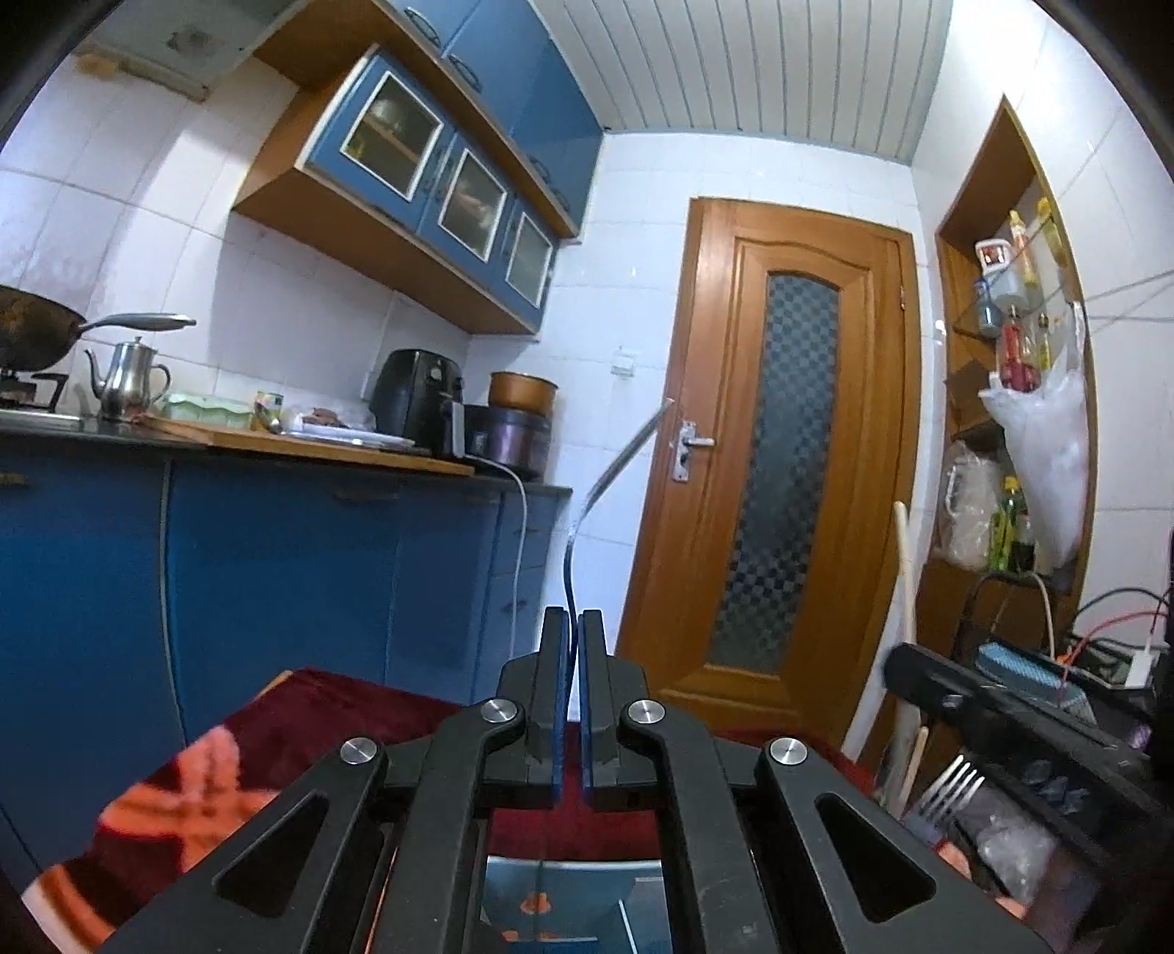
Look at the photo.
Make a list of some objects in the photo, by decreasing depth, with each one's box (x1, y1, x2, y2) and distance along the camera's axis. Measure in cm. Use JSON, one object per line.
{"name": "brown pot", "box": [488, 372, 557, 419], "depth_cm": 136.5}
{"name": "wooden door", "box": [619, 200, 919, 744], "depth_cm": 128.0}
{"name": "black air fryer", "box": [370, 349, 463, 457], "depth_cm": 104.9}
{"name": "wooden cutting board", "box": [136, 415, 474, 476], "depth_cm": 43.1}

